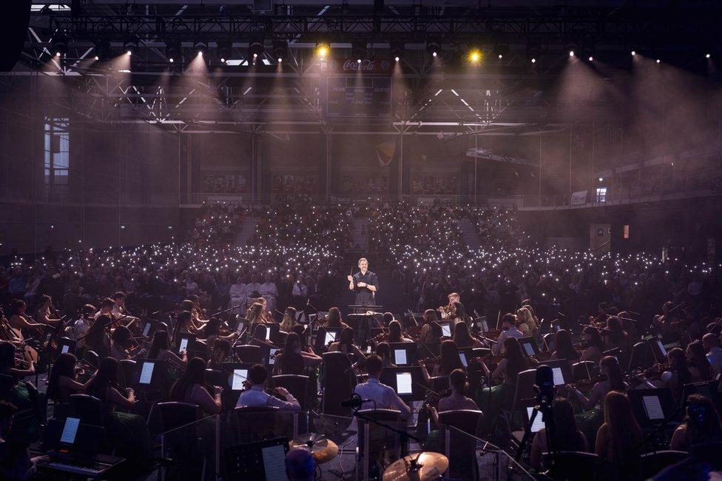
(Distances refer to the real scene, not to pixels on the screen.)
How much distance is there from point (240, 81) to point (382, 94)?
6.50 m

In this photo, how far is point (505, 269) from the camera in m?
18.6

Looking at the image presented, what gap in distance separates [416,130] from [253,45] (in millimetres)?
17926

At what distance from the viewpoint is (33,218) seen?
21062mm

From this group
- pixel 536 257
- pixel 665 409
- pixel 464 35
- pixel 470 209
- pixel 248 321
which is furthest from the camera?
pixel 470 209

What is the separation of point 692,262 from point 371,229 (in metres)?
13.8

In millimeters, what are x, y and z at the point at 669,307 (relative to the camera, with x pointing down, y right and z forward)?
(1368, 6296, 11836)

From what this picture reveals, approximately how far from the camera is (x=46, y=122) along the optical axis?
22.1m

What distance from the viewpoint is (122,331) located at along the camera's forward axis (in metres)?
8.16

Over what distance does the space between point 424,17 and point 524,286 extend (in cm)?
774

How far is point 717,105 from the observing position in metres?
21.7

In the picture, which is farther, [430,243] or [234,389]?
[430,243]

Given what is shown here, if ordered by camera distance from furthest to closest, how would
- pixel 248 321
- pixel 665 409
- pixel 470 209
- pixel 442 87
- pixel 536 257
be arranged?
1. pixel 470 209
2. pixel 536 257
3. pixel 442 87
4. pixel 248 321
5. pixel 665 409

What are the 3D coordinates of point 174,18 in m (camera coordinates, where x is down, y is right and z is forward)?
(-5.41, -4.54, 14.14)

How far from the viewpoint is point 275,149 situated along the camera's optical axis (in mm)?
38281

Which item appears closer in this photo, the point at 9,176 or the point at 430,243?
the point at 9,176

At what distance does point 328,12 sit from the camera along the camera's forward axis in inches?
655

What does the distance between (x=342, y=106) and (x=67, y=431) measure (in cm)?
1193

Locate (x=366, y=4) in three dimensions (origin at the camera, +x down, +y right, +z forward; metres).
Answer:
(-6.77, 0.16, 16.59)

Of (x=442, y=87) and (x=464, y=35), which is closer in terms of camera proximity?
(x=464, y=35)

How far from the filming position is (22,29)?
3535mm

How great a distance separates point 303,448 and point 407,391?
3981mm

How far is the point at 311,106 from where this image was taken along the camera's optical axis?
23547mm
